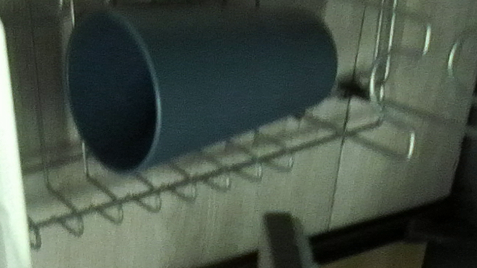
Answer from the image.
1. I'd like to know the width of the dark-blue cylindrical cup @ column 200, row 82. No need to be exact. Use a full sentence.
For the dark-blue cylindrical cup @ column 200, row 82, the width is 8 cm.
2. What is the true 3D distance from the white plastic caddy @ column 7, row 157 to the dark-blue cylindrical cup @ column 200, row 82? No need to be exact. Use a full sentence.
The Euclidean distance from the white plastic caddy @ column 7, row 157 to the dark-blue cylindrical cup @ column 200, row 82 measures 11 cm.
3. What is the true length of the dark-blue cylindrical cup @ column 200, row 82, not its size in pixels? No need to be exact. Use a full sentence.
The real-world length of the dark-blue cylindrical cup @ column 200, row 82 comes to approximately 16 cm.
